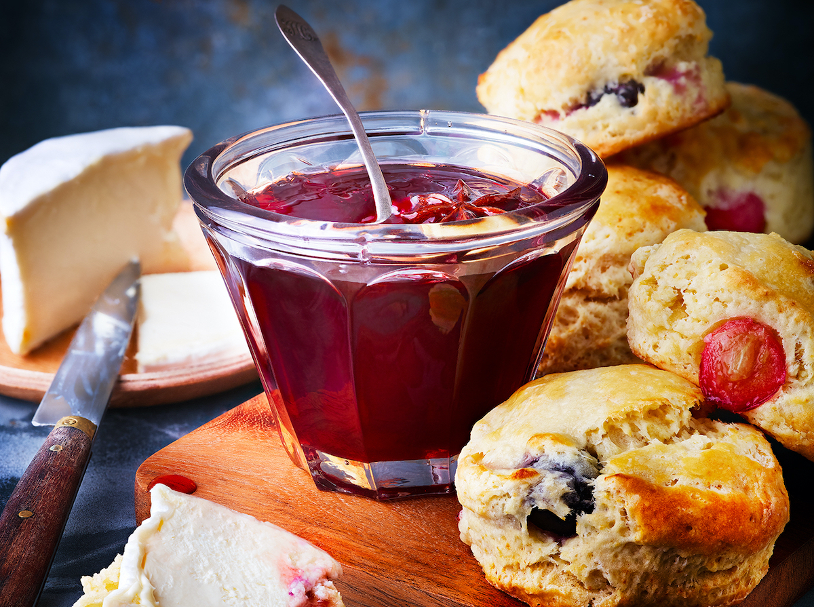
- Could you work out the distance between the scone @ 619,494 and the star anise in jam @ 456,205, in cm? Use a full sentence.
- The star anise in jam @ 456,205 lies at a distance from the scone @ 619,494 of about 7.1 centimeters.
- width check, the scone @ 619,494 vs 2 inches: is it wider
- yes
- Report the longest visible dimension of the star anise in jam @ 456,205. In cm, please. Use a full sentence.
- Lengthwise, the star anise in jam @ 456,205 comes in at around 2.6 centimeters.
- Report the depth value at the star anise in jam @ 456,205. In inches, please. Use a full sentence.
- From the lens, the star anise in jam @ 456,205 is about 10.2 inches away.
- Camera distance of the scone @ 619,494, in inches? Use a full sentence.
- In camera coordinates, the scone @ 619,494 has a depth of 8.9 inches.
